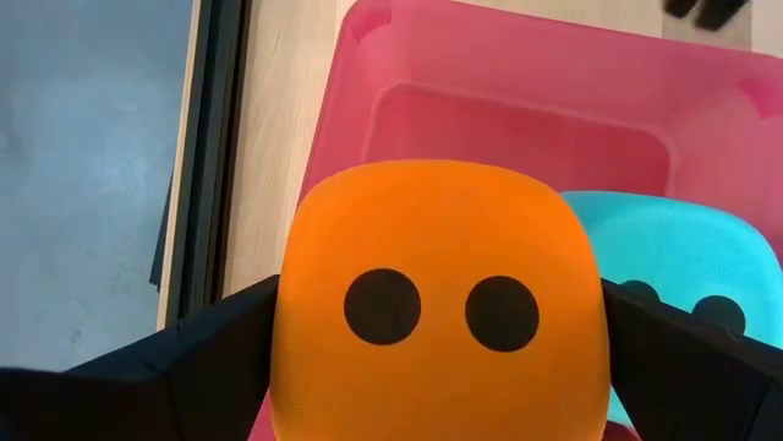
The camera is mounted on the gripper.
Could you estimate how far the orange die seen at (441,308) is from the camera? Measure in mm. Answer in a sentence.
Answer:
By my estimate, the orange die seen at (441,308) is 86 millimetres from the camera.
